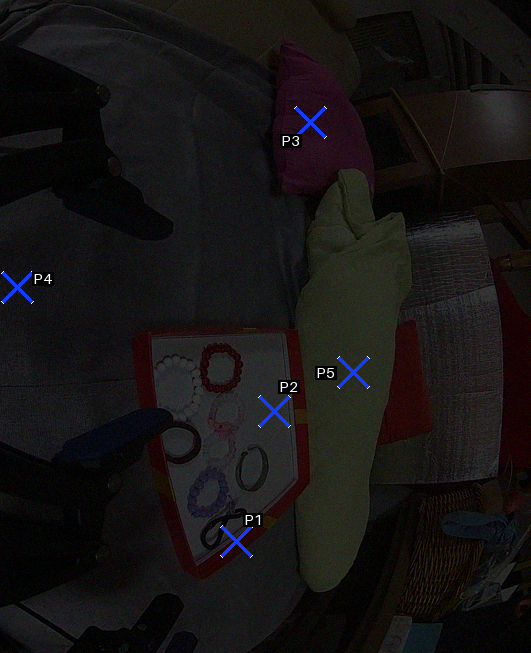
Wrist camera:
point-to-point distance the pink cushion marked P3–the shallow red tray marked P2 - 54.3 cm
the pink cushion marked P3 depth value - 43.4 cm
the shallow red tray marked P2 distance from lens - 38.5 cm
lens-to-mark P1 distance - 25.9 cm
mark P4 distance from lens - 13.2 cm
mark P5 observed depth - 41.9 cm
